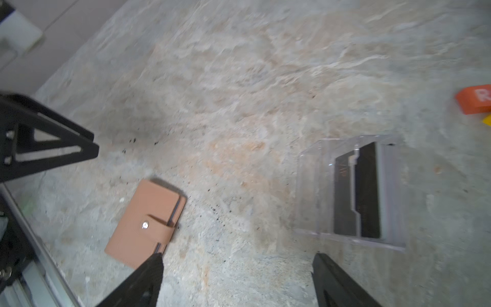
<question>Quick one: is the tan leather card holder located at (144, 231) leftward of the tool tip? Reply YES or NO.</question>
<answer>YES</answer>
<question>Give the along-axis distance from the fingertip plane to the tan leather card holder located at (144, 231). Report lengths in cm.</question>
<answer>11.6</answer>
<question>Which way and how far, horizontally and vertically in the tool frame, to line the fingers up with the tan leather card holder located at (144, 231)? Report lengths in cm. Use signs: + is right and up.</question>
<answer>(-13.6, -10.5)</answer>
